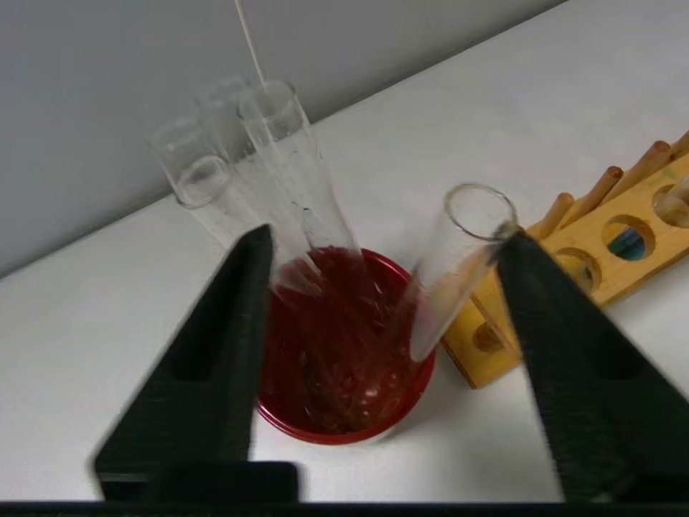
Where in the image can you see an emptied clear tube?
(458,273)

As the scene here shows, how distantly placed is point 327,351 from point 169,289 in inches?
5.65

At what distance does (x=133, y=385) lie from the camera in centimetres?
27.9

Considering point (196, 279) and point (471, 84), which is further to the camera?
point (471, 84)

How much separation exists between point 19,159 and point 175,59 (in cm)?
10.5

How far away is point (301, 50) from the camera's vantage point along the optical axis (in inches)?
11.76

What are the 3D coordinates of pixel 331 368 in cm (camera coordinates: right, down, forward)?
(-0.6, 5.0, 21.3)

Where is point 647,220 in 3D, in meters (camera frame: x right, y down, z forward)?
(0.131, -0.016, 0.198)

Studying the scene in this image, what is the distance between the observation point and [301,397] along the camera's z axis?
0.683 ft

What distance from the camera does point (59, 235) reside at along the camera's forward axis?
0.318 m

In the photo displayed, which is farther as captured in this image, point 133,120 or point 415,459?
point 133,120

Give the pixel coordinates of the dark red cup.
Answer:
[335,427]

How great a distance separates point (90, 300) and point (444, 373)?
232 mm

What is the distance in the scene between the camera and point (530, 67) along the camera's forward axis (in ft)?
1.160

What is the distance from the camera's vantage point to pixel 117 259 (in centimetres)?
31.7

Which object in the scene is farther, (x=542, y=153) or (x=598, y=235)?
(x=542, y=153)

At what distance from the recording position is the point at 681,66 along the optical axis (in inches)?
13.50

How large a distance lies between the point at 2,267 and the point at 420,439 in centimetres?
29.7

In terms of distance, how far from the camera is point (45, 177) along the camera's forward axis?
278 millimetres
